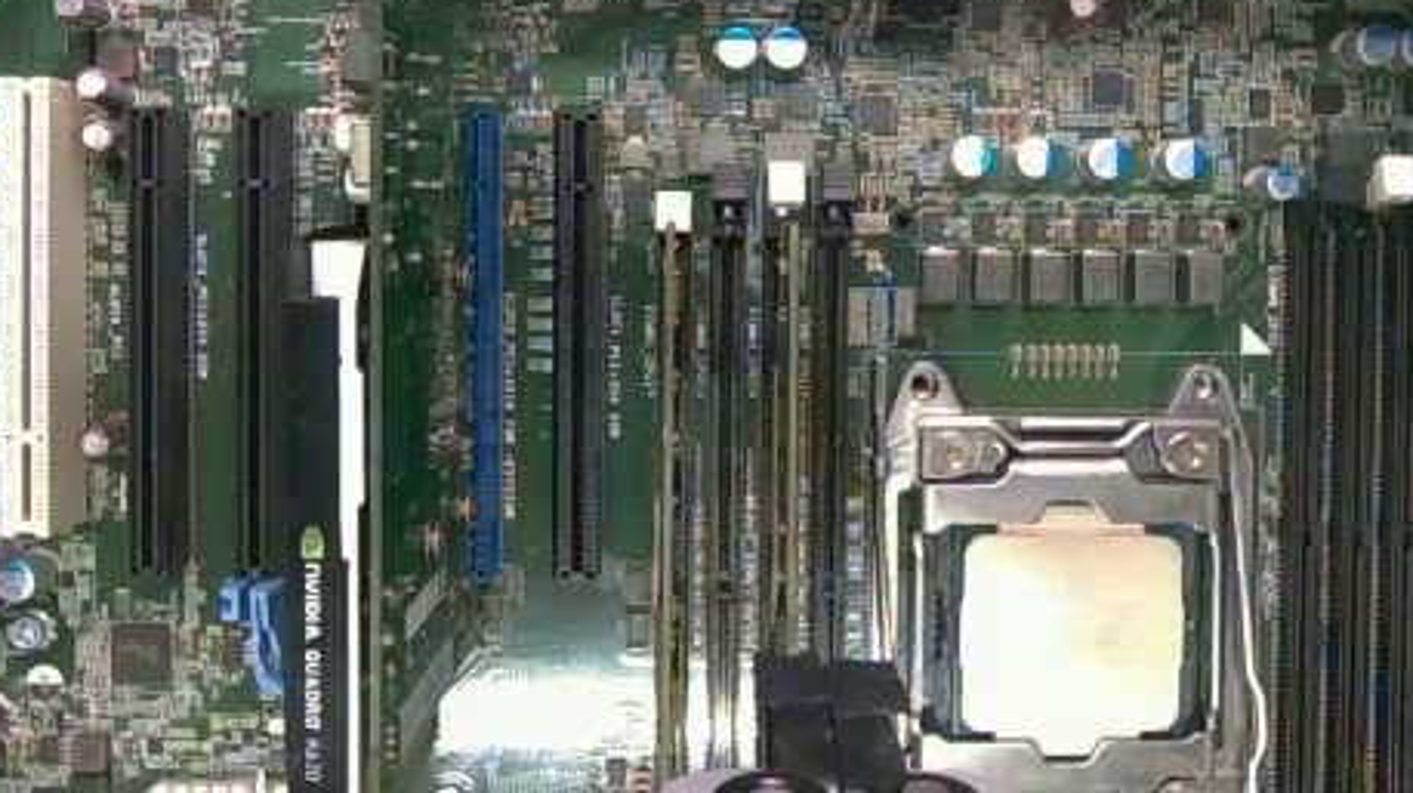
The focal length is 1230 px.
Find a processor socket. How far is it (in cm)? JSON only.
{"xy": [1075, 637], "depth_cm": 23.6}
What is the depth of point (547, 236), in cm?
24.1
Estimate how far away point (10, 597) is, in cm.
23.1
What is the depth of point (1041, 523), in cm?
23.7
